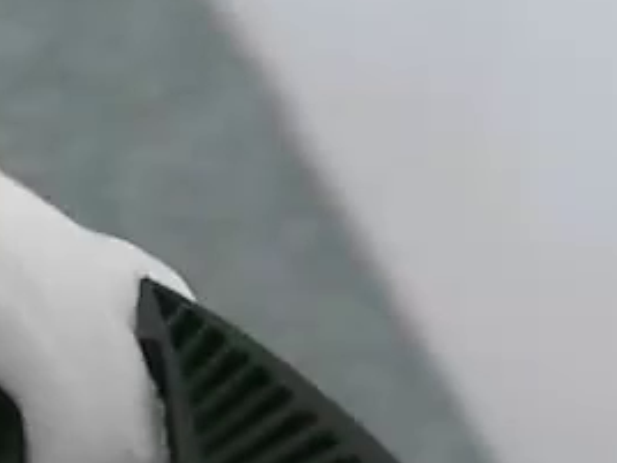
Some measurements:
Query: Find the depth of the point at (x=463, y=424). Report lengths in mm.
Result: 561
Query: Looking at this photo, what's the depth of the point at (x=143, y=97) in mm?
Result: 451
Query: Depth of the point at (x=475, y=259) from the viewer in mm?
Result: 501
Query: depth of the point at (x=199, y=206)
Report lengths in mm.
Result: 471
Query: What is the distance between the camera and the point at (x=189, y=88) in mm?
Result: 471
Query: please estimate depth for the point at (x=318, y=31)
Report lengths in mm.
Result: 477
Query: Give me the direct distance from the point at (x=463, y=424) to the point at (x=143, y=97). Report lengths in mm.
Result: 245
Query: Need depth of the point at (x=203, y=201) from the camera. Report lengths in mm.
Result: 473
